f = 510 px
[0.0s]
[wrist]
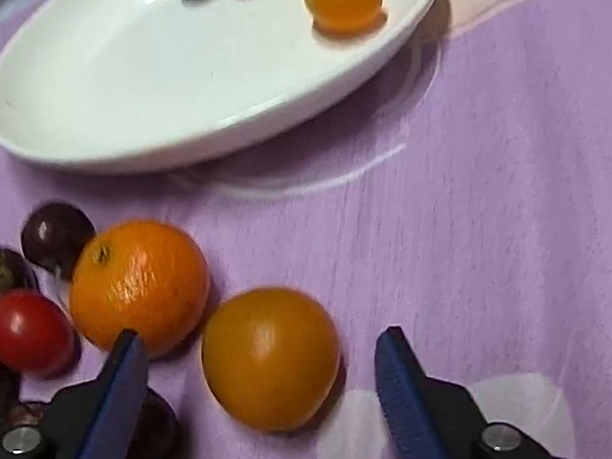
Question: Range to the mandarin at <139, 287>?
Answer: 14.1 centimeters.

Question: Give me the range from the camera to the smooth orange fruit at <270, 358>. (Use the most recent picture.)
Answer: 11.8 centimeters.

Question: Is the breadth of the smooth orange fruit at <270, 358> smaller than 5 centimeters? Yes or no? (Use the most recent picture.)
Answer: Yes.

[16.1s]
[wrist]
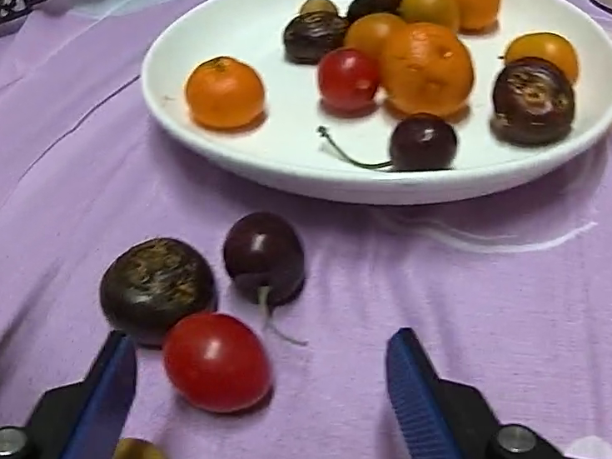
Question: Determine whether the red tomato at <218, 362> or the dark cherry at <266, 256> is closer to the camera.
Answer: The red tomato.

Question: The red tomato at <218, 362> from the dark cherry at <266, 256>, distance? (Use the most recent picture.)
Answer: 4.0 centimeters.

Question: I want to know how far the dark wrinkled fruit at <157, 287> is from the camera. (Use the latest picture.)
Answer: 16.2 centimeters.

